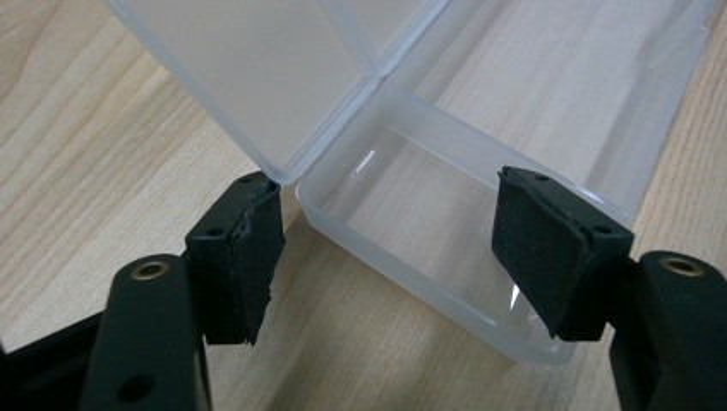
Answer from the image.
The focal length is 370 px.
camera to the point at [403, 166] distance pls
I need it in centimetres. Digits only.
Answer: 11.7
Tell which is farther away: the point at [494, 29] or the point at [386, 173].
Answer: point at [494, 29]
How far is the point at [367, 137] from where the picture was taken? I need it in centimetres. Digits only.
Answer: 11.9
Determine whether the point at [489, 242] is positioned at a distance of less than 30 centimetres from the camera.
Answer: yep
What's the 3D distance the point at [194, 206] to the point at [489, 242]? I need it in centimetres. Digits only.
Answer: 8.8
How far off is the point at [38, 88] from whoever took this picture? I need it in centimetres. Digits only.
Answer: 12.7
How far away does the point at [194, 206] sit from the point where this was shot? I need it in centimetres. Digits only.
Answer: 11.0
